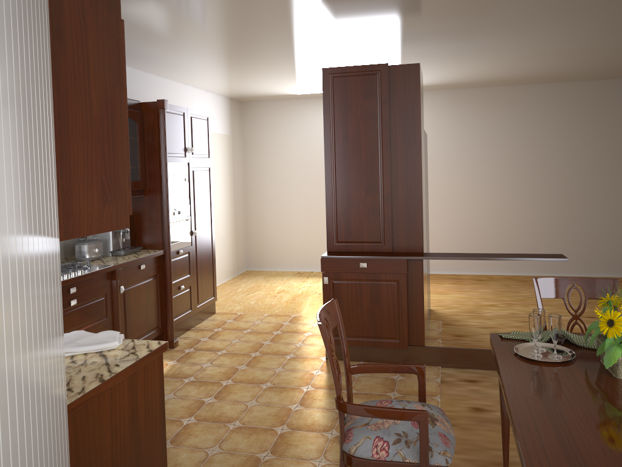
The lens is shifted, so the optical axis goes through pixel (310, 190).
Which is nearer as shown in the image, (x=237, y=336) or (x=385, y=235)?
(x=385, y=235)

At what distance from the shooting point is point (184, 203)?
15.8ft

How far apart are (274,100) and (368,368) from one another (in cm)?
602

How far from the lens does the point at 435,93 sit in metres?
7.14

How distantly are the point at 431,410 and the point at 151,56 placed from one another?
3.82 meters

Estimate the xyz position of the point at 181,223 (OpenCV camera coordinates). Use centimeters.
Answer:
(-115, 29, 477)

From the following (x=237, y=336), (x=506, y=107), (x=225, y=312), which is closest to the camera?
(x=237, y=336)

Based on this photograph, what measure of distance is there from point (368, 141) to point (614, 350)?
101 inches

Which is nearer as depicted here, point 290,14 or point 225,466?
point 225,466

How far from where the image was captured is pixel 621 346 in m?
1.67

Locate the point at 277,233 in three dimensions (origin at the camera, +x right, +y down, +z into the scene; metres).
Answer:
(-0.49, 0.63, 7.76)

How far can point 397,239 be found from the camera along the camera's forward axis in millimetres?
4014

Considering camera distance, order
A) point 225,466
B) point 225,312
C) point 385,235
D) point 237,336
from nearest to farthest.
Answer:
point 225,466 < point 385,235 < point 237,336 < point 225,312

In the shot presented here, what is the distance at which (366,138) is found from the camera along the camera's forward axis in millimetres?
4015

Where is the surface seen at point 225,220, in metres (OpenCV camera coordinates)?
(-1.14, 0.40, 7.14)

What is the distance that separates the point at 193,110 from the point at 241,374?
2464 mm

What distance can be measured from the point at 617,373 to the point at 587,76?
5608 mm

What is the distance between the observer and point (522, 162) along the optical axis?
273 inches

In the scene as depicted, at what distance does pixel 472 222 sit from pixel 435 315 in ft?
7.40

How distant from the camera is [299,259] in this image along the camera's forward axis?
7.70m

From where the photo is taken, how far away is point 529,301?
5607 millimetres

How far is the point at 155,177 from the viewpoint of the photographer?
4389mm

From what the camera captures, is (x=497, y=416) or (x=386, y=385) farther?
(x=386, y=385)
